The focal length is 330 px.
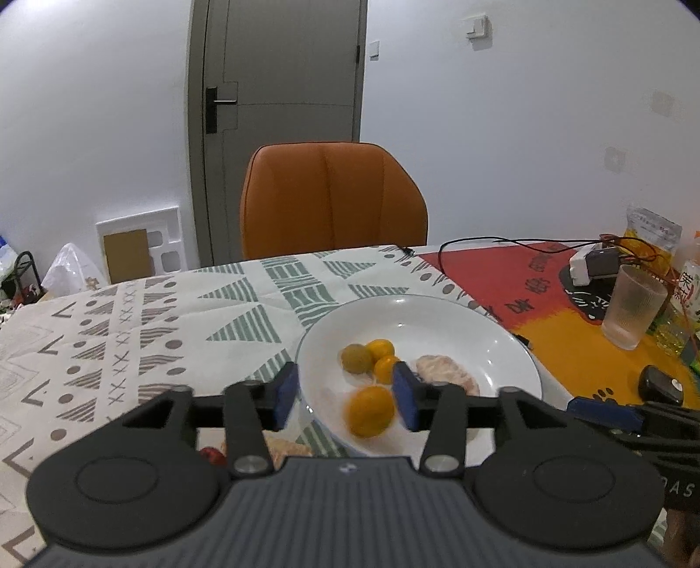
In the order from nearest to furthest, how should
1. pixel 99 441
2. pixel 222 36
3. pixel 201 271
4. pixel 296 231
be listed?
pixel 99 441
pixel 201 271
pixel 296 231
pixel 222 36

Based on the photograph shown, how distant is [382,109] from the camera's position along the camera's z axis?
1384mm

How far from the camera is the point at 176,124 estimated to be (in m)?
1.23

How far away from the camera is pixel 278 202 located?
26.07 inches

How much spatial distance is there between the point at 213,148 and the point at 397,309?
4.703 ft

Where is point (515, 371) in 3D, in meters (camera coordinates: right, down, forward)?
(0.151, 0.072, 0.259)

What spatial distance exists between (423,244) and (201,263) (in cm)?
124.0

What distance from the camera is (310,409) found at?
0.674 ft

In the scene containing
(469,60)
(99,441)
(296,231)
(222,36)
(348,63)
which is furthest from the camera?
(348,63)

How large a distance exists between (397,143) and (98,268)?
1617 millimetres

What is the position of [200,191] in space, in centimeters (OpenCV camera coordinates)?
(-72.3, -49.4, 143.6)

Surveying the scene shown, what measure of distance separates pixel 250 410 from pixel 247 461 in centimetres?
2.2

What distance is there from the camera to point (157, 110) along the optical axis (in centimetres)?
115.4

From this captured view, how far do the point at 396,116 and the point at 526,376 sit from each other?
136.5 centimetres

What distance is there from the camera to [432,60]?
986 millimetres

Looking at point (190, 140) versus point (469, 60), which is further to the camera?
point (190, 140)

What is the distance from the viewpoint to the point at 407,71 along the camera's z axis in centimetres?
113.7

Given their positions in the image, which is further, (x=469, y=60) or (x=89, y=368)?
(x=469, y=60)

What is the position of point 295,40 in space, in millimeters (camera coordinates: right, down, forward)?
(-259, -1245, 1240)

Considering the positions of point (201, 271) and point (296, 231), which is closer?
point (201, 271)

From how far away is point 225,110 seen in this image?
129.8 centimetres

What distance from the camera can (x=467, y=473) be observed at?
57 millimetres

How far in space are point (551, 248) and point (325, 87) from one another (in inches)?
53.64
